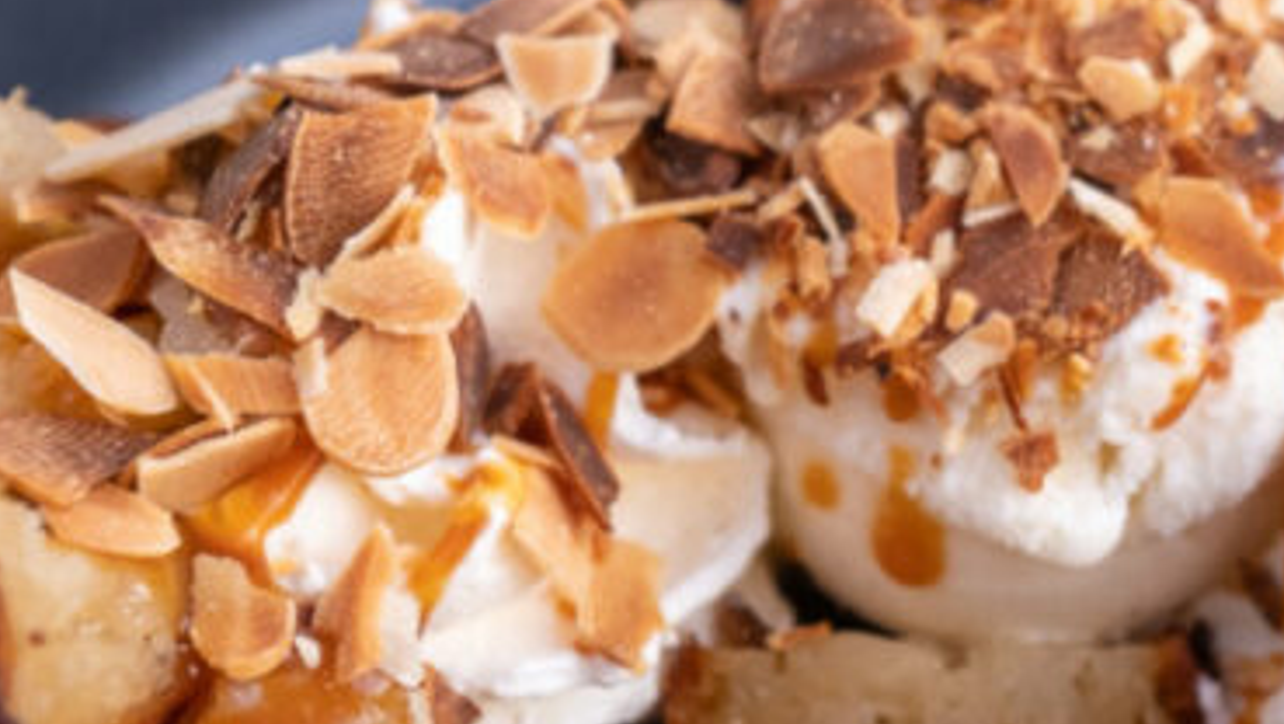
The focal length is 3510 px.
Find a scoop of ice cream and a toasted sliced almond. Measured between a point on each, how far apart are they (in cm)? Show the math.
Scoop of ice cream: at (1076, 186), depth ≈ 29.0 cm
Toasted sliced almond: at (161, 134), depth ≈ 28.3 cm
Difference across the image ≈ 7.4 cm
Depth difference = 29.0 − 28.3 = 0.7 cm
Distance = √(difference across the image² + depth difference²) = √(7.4² + 0.7²) = 7.4 cm
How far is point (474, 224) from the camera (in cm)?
28.5
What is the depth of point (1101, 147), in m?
0.290
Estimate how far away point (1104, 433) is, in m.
0.287
